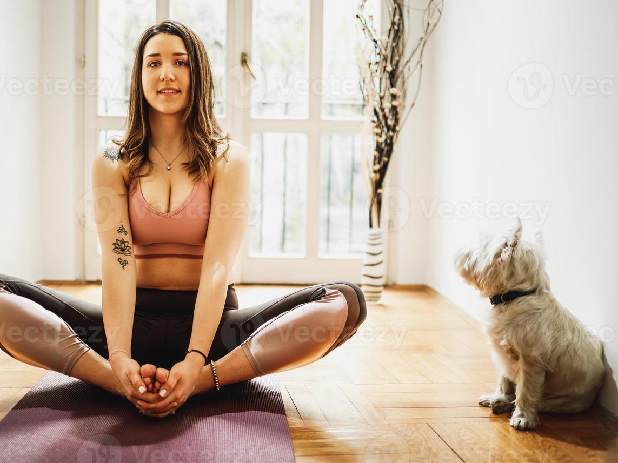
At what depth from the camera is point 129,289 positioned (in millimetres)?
1666

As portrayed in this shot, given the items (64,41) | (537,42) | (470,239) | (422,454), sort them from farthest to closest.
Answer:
(64,41) → (470,239) → (537,42) → (422,454)

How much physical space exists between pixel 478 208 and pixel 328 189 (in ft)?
3.90

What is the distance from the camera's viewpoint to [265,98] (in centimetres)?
378

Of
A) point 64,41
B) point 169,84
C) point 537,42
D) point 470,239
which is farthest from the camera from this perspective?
point 64,41

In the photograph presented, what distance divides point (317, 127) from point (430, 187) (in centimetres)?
76

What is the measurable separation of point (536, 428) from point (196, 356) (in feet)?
2.97

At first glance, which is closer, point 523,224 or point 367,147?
point 523,224

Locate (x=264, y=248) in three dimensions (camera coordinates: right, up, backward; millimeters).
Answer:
(-281, -104, -3908)

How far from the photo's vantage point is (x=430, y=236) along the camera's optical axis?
3.80 m

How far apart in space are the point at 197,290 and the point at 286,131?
2.13 m

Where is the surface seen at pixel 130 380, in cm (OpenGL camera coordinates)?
(-43, -36, -151)

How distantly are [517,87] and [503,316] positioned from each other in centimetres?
112

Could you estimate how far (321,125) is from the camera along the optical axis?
379cm

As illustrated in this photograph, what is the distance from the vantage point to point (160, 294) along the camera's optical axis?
5.87 ft

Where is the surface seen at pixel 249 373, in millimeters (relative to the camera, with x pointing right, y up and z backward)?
(-161, -382, -1692)

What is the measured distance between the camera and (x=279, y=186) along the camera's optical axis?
388 centimetres

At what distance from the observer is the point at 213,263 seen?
1.68m

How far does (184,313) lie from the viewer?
180cm

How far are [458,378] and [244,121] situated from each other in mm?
2191

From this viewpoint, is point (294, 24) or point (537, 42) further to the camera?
point (294, 24)

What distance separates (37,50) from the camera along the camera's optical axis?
11.5 ft
